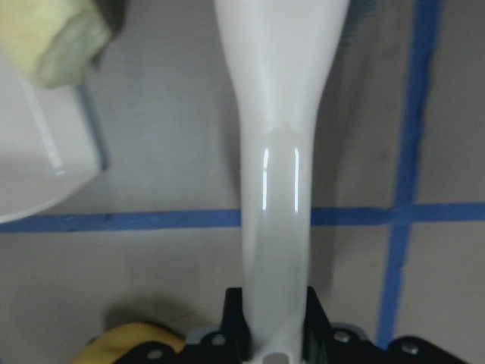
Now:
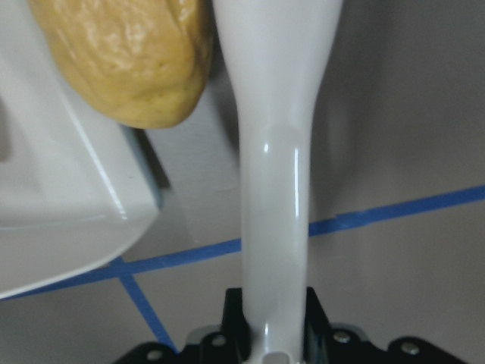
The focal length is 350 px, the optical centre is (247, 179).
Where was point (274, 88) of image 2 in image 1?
moved
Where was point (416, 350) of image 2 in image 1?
on the gripper
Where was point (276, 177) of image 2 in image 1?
moved
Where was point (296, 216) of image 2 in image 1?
moved
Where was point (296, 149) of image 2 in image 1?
moved
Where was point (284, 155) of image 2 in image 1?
moved
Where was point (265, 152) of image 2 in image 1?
moved
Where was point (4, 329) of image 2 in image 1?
out of view
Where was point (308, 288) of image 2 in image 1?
on the gripper
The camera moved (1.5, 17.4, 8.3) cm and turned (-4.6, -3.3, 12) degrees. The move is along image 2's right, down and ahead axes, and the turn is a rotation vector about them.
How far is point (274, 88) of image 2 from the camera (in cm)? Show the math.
Match in image 1: it moved, so can't triangulate
Depth by eye ≈ 10.8 cm
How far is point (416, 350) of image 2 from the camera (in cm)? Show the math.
Match in image 1: it moves with the camera, so can't triangulate
Depth by eye ≈ 10.2 cm
